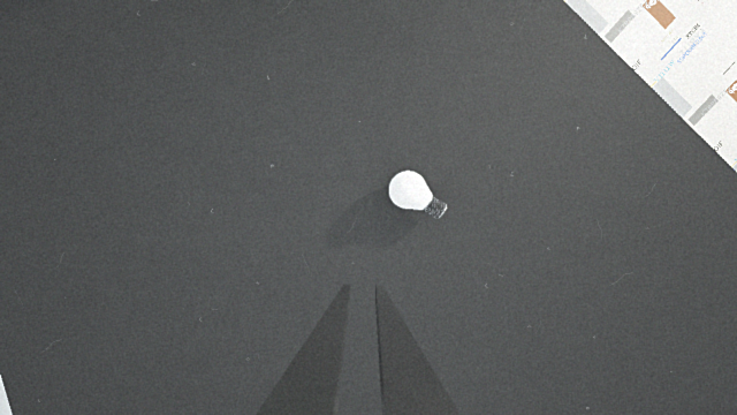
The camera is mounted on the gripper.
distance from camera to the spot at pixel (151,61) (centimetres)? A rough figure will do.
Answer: About 18 cm
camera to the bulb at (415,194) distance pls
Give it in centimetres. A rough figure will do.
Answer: About 17 cm
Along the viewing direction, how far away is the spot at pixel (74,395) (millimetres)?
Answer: About 211 mm
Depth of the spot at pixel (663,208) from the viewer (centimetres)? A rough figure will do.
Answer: About 20 cm
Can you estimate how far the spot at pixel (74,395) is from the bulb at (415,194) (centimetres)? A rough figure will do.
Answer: About 29 cm
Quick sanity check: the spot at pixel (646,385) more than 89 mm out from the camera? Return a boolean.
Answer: True
